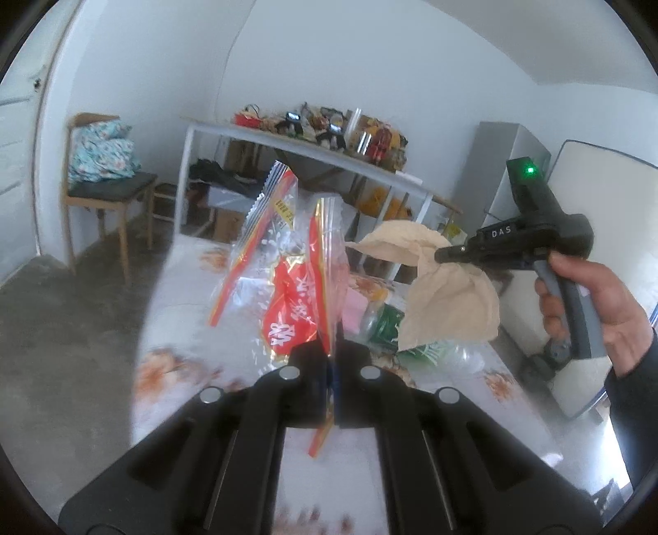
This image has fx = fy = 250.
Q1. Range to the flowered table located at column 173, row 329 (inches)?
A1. Approximately 11 inches

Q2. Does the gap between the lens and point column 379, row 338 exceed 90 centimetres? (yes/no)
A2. No

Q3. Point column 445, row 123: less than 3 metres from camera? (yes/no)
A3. Yes

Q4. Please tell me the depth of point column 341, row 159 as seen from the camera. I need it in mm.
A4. Approximately 970 millimetres

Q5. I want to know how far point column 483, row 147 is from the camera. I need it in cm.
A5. Approximately 190 centimetres

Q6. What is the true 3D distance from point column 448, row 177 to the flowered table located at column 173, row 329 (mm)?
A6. Approximately 2573 millimetres

